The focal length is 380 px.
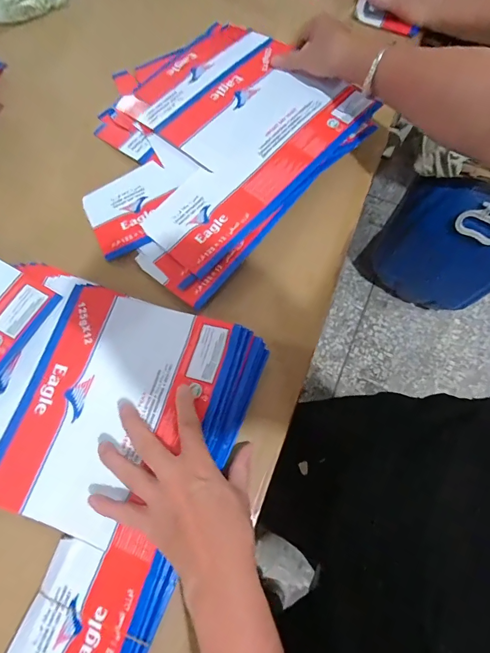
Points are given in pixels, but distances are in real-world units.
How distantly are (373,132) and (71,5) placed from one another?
0.538 meters

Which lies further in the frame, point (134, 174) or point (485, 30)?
point (485, 30)

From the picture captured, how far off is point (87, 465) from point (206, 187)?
33.8 centimetres

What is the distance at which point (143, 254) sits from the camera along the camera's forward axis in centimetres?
44.9

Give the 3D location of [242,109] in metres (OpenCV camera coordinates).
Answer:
(-0.004, -0.290, 0.502)

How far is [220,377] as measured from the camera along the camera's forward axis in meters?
0.378

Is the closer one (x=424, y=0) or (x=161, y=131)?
(x=161, y=131)

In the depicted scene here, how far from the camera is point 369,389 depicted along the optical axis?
1157 millimetres

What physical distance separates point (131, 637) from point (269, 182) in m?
0.467

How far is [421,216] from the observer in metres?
0.884

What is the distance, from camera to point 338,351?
1186mm

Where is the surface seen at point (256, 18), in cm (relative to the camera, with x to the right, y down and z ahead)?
(1.8, -50.4, 61.5)

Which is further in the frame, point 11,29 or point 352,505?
point 11,29

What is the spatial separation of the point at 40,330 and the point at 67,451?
0.450 feet

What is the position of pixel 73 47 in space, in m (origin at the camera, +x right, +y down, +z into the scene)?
(-0.278, -0.451, 0.607)

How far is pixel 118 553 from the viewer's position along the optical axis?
0.327 metres

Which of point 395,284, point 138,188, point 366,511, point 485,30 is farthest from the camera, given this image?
point 395,284

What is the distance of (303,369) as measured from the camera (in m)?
0.424

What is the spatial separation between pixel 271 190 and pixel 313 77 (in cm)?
18.9

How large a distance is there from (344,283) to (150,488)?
42.56 inches

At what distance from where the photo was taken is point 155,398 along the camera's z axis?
381mm

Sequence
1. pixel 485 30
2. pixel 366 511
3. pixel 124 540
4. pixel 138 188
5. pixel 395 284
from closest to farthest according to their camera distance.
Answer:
pixel 124 540 < pixel 366 511 < pixel 138 188 < pixel 485 30 < pixel 395 284

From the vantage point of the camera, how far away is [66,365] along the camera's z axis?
40.6 centimetres
